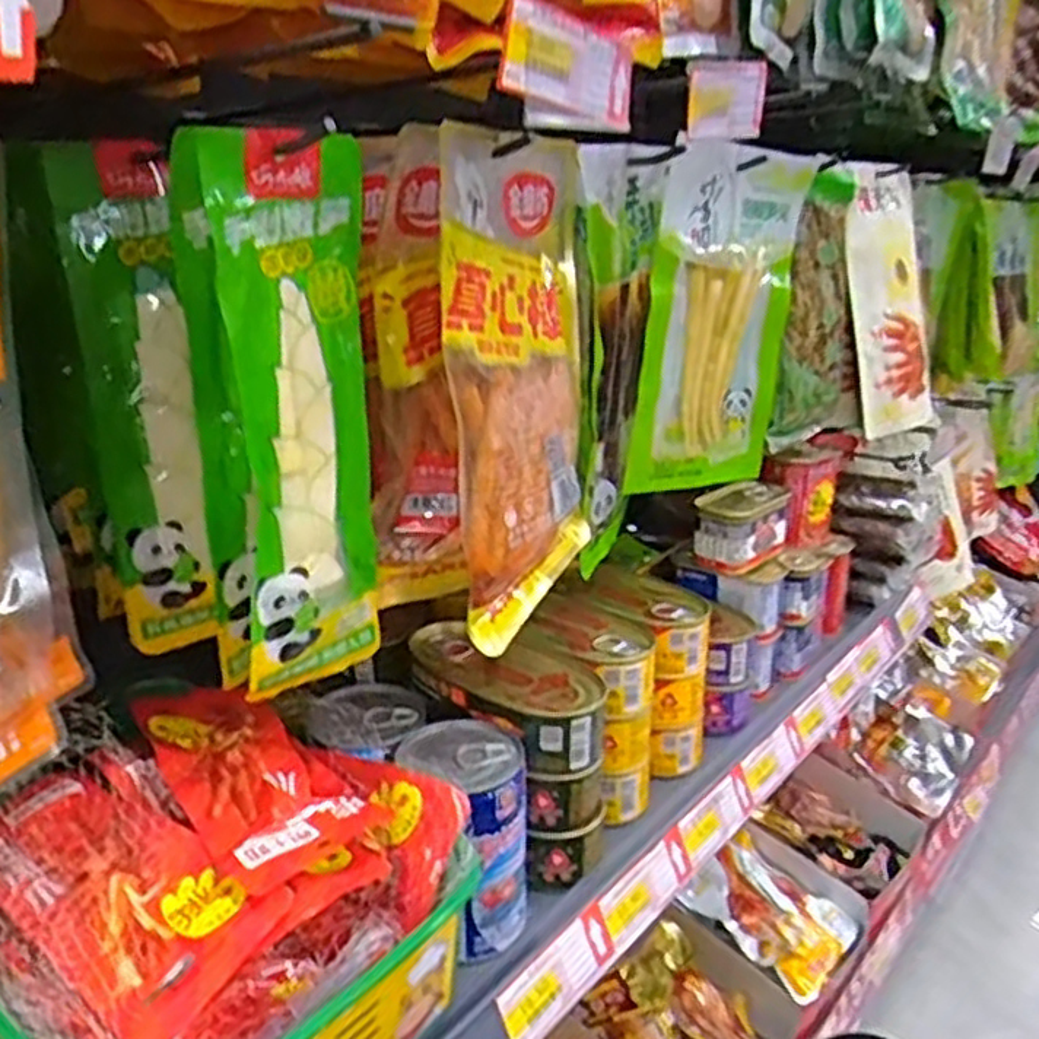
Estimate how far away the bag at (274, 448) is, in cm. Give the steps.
Edge pixels: (263, 128), (285, 692)
Real span ≈ 27.1 cm
Span in the image = √((285 − 263)² + (692 − 128)²) = 564 px
Focal length ≈ 910 px
Distance = focal length × real span ÷ span in the image = 910 × 27.1 ÷ 564 = 43.7 cm
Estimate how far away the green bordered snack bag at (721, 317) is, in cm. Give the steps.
Edge pixels: (746, 144), (679, 491)
Real span ≈ 27.0 cm
Span in the image = √((746 − 679)² + (491 − 144)²) = 353 px
Distance = focal length × real span ÷ span in the image = 910 × 27.0 ÷ 353 = 69.6 cm
